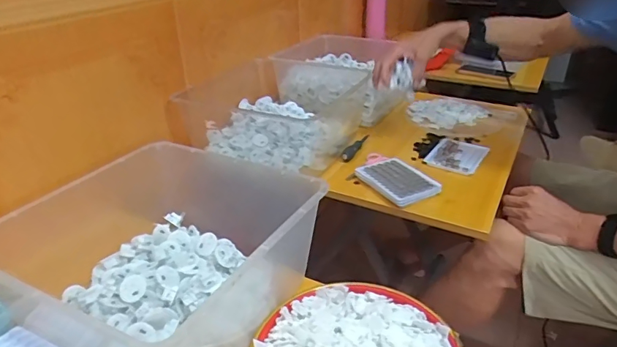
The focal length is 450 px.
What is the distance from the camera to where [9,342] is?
1.535 feet

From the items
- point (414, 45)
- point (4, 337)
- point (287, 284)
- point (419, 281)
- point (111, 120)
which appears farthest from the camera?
point (419, 281)

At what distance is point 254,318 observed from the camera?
1.737 feet

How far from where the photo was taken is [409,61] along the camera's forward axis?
0.851 meters

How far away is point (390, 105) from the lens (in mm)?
1046

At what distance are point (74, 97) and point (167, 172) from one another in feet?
0.573

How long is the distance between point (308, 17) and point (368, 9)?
0.627 ft

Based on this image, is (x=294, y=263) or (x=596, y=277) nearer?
(x=294, y=263)

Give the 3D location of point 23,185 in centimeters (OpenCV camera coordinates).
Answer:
(-40.8, 1.7, 64.7)

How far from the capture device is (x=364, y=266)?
1108 millimetres

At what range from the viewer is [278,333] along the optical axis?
1.617 ft

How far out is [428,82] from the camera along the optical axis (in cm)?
134.7

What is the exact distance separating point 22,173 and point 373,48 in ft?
2.707

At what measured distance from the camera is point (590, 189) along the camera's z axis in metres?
0.910

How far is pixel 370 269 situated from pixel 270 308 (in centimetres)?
60.2

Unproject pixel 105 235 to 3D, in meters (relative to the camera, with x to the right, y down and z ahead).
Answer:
(-0.296, 0.090, 0.660)

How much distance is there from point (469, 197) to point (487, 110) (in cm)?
38.6

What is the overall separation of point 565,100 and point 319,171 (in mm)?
2117

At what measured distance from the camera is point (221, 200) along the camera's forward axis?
71.0 cm

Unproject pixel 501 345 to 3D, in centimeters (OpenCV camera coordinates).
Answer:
(45.5, 40.4, 106.7)

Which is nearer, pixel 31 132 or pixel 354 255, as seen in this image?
pixel 31 132

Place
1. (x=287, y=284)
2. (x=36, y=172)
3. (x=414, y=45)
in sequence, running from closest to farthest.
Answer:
(x=287, y=284) → (x=36, y=172) → (x=414, y=45)

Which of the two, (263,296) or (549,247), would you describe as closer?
(263,296)
